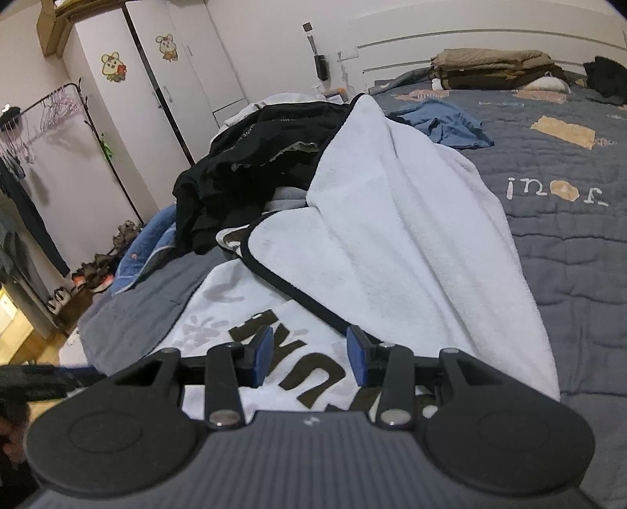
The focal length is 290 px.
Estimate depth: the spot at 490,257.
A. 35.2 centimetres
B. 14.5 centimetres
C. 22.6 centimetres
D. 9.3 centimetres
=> C
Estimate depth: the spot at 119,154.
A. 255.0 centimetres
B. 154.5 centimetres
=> B
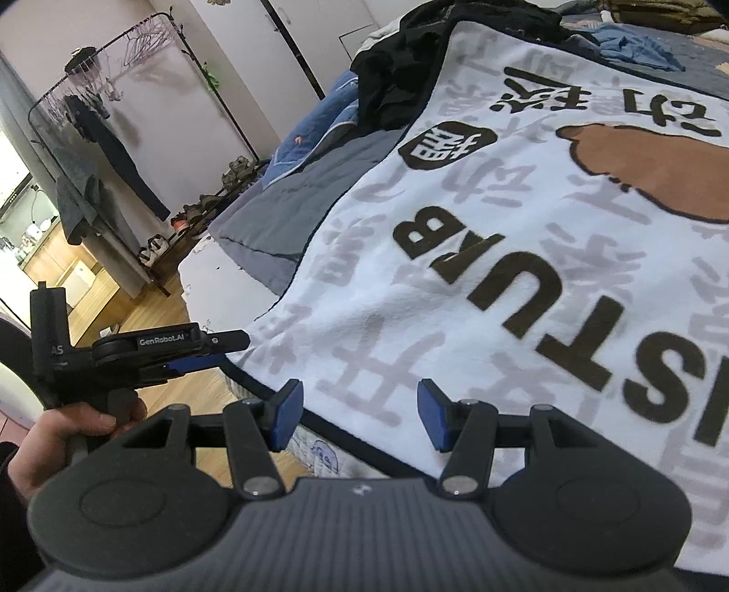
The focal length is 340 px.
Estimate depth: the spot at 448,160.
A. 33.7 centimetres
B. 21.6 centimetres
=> A
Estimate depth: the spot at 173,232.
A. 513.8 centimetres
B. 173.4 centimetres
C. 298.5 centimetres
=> B
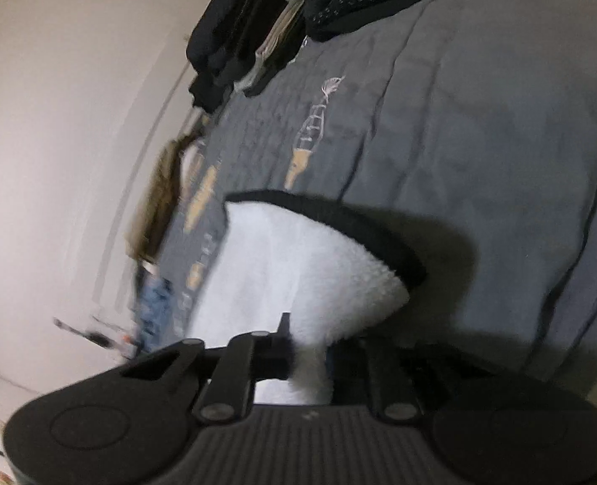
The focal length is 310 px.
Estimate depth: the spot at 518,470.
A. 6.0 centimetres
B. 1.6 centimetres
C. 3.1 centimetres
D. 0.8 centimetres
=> C
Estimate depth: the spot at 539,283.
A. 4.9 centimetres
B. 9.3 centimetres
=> B
